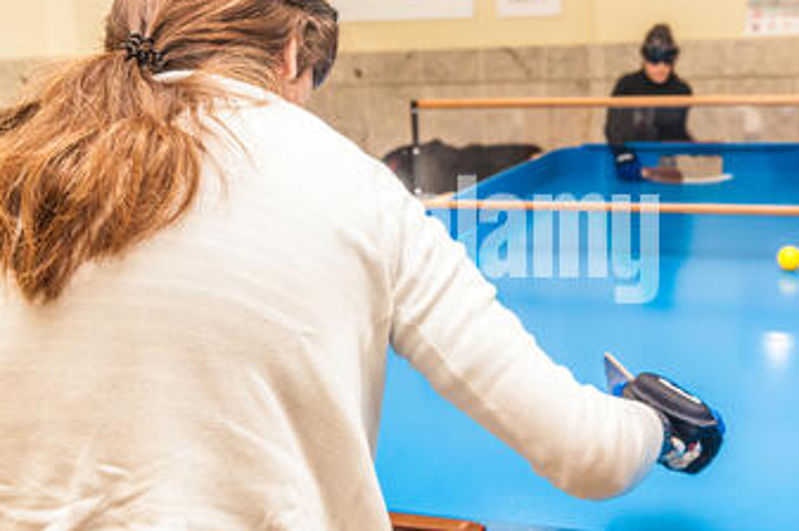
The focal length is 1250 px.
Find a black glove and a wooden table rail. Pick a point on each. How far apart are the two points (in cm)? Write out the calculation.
Black glove: pixel (679, 423), depth ≈ 166.6 cm
Wooden table rail: pixel (665, 100), depth ≈ 361.2 cm
Offset in the image plane ≈ 71.3 cm
Depth offset = 361.2 - 166.6 = 194.6 cm
Distance = sqrt(offset in the image plane^2 + depth offset^2) = sqrt(71.3^2 + 194.6^2) = 207.3 cm
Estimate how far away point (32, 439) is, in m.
1.35
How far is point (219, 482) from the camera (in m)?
1.33
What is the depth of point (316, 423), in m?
1.36
